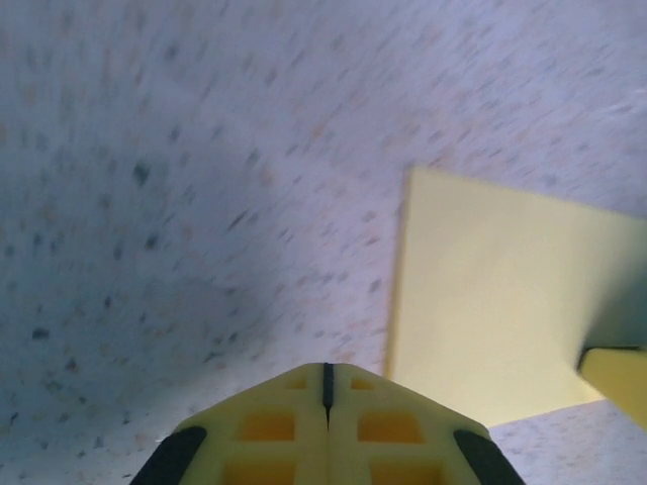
[request] Now determine: the point at (x=529, y=310) or the point at (x=463, y=74), which is farther from the camera?
[reply] The point at (x=529, y=310)
[request] How far does the point at (x=546, y=448) lie from the point of view of this shot? (in metres)
[reply] Around 0.179 m
[request] Can you tell how far the point at (x=361, y=137) is from the camera? (in metres)
[reply] Around 0.116 m
[request] what depth is the point at (x=75, y=139) at
(in metres)
[reply] Around 0.082 m
